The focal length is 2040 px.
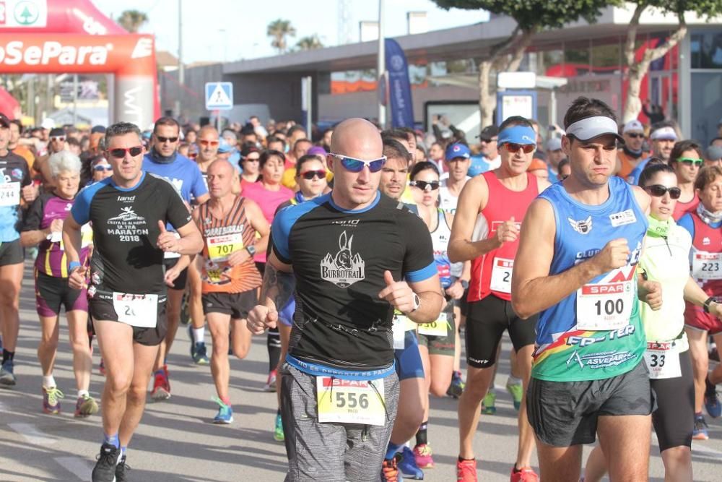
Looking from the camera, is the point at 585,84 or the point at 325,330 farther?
the point at 585,84

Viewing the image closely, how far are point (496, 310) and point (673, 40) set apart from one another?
31.4 metres

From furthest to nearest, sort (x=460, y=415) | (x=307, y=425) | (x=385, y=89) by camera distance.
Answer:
(x=385, y=89)
(x=460, y=415)
(x=307, y=425)

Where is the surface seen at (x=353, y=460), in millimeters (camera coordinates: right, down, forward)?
(-30, 871, 8077)

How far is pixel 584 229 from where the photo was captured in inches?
311

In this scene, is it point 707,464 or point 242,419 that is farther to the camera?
point 242,419

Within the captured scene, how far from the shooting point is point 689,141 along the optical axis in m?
15.9

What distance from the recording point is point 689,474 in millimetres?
9447

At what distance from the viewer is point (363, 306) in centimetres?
802

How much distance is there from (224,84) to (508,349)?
2481cm

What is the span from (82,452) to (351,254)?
236 inches

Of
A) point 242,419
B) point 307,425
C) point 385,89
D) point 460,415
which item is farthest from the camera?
point 385,89

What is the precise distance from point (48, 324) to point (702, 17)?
114 feet

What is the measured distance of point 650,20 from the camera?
170 feet

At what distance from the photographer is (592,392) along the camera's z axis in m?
8.01

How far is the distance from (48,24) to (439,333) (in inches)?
1022

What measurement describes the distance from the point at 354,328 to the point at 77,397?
8596 mm

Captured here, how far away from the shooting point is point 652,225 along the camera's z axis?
10579 mm

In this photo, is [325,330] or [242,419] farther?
[242,419]

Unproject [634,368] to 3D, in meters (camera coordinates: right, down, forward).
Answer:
(1.09, 0.51, 8.16)

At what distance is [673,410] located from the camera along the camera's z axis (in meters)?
9.49

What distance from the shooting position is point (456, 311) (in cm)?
1541

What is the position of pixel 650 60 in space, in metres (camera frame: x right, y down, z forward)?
(5.97, -3.72, 42.00)
